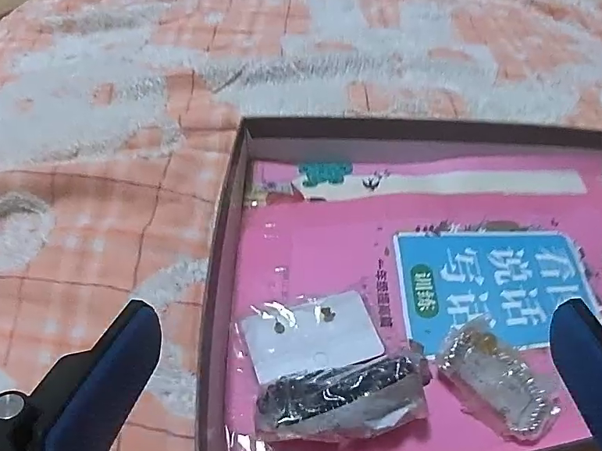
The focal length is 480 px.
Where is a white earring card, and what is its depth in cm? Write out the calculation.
Location: (315, 346)
Endpoints: (244, 349), (371, 320)
Size in pixels = √((371 − 244)² + (349 − 320)²) = 130 px
Real size ≈ 6.5 cm
Depth = focal length × real size / size in pixels = 480 × 6.5 / 130 = 24.0 cm
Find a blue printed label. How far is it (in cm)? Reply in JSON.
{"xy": [490, 288], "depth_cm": 26.5}
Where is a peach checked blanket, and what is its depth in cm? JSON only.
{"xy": [2, 303], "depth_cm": 22.6}
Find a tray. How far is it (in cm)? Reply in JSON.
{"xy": [222, 272], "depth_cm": 23.9}
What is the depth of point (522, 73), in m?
0.479
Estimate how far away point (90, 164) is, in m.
0.295
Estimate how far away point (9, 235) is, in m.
0.259
